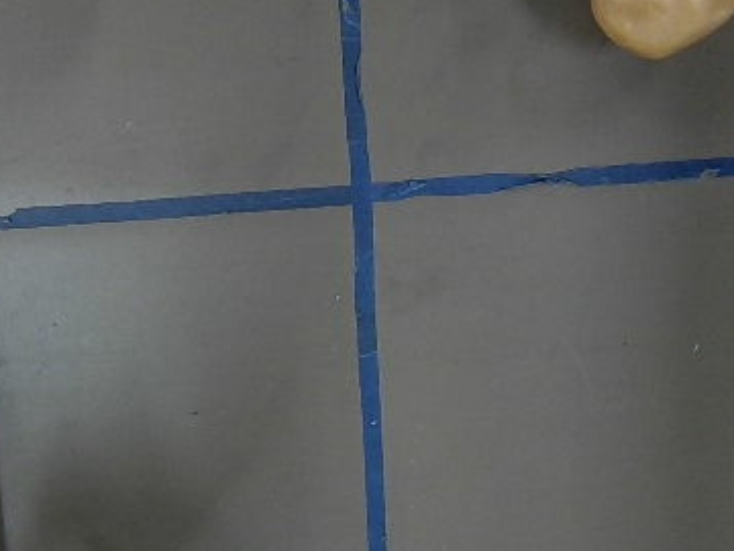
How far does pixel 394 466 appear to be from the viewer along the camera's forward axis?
0.511 meters

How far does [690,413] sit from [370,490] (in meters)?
0.175

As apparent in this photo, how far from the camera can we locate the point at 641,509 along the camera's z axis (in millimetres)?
532

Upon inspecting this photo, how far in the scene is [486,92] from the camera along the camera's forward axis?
0.480m

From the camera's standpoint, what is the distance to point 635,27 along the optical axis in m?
0.443

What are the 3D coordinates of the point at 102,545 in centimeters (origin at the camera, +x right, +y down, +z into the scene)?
(-14.2, 14.5, 50.0)

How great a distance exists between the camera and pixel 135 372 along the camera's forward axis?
1.590ft

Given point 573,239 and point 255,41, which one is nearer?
point 255,41

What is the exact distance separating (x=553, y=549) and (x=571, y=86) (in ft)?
0.812

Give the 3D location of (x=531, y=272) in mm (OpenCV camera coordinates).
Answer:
(84, -2, 500)

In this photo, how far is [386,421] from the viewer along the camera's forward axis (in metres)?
0.506

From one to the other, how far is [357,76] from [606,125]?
0.128 m

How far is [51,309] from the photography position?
18.63 inches

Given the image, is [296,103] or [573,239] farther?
[573,239]

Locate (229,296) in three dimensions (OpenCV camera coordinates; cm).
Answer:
(-7.1, 1.1, 48.3)

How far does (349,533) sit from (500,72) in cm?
25.4

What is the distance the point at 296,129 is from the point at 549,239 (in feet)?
0.464

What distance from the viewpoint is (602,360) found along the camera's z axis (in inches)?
20.22

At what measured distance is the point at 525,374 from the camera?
0.510 meters

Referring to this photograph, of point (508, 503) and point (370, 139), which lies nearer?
point (370, 139)

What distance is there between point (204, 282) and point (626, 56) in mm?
239

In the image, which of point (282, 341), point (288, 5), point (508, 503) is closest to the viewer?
point (288, 5)

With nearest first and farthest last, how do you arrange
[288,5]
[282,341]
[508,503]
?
[288,5]
[282,341]
[508,503]
